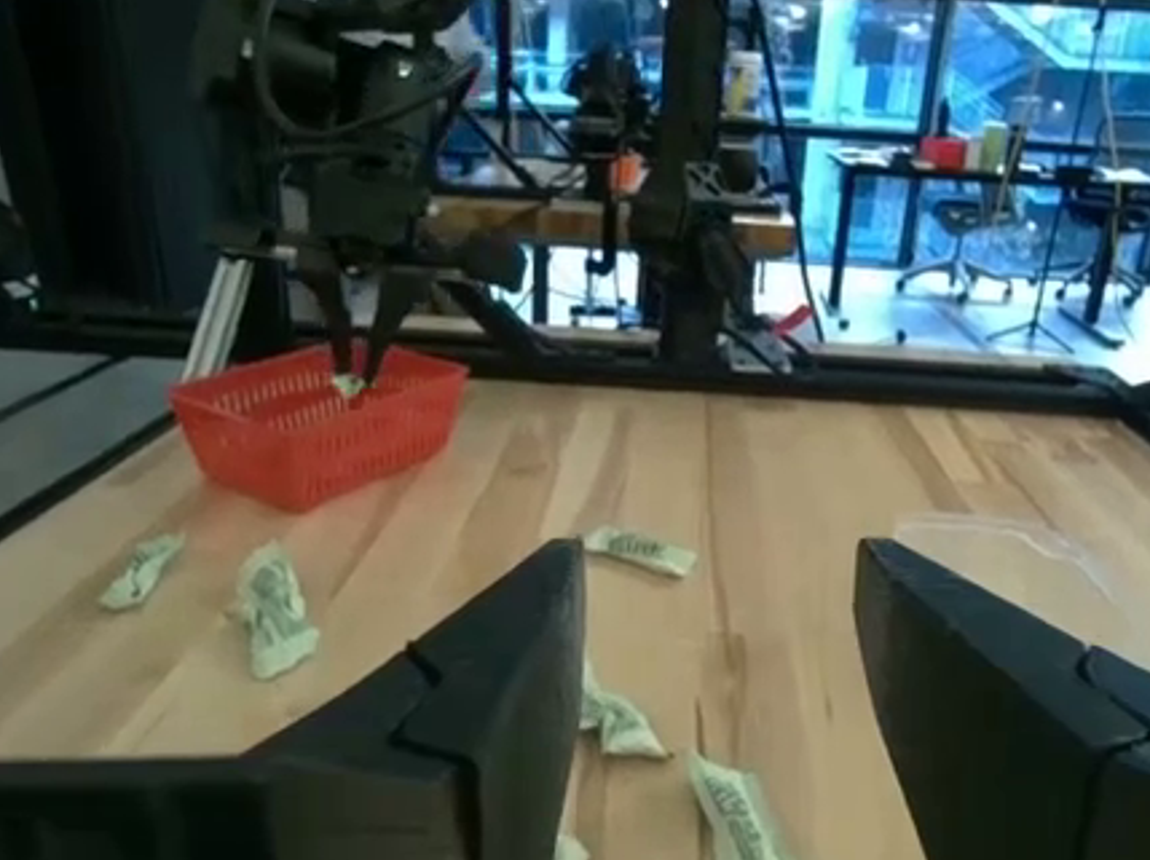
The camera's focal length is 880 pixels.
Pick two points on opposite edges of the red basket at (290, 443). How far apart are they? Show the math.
Real span ≈ 16.1 cm
Edges: (197, 459), (461, 387)
Span in the image = √((461 - 197)² + (459 - 387)²) = 274 px
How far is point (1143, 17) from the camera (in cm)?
385.2
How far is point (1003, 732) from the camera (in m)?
0.071
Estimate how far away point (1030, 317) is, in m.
4.237
